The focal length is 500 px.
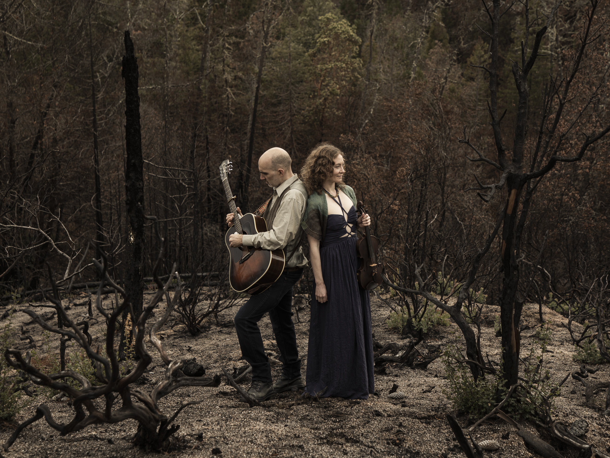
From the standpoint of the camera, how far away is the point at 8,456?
2.55 metres

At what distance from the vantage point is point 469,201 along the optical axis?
1790 centimetres

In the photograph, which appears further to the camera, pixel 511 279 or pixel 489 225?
pixel 489 225

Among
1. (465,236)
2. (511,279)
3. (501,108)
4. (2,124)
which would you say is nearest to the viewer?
(511,279)

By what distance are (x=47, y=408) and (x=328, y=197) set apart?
7.27 ft

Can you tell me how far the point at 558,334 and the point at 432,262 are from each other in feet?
9.80

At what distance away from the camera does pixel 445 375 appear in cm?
463

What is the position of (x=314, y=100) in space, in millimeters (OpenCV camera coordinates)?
(552, -7539, 29630)

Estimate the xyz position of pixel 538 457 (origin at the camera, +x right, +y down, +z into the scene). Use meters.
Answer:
(1.27, 1.25, 2.74)

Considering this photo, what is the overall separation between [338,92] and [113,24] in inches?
485

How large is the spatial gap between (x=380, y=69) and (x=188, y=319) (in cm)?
2732

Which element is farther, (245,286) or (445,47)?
(445,47)

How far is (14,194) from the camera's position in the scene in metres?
8.37

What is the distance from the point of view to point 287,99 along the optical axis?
96.6 feet

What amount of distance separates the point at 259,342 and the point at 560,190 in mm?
14632

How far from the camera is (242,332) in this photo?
3611 mm

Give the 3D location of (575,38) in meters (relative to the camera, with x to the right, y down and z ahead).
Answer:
(12.55, -8.86, 23.38)

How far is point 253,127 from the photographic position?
68.5ft

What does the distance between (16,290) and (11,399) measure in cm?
706

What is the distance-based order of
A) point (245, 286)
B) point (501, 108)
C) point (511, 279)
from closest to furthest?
point (511, 279) < point (245, 286) < point (501, 108)

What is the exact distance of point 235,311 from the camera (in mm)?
7796

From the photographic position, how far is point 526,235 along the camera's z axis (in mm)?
10543

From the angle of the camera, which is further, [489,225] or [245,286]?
[489,225]
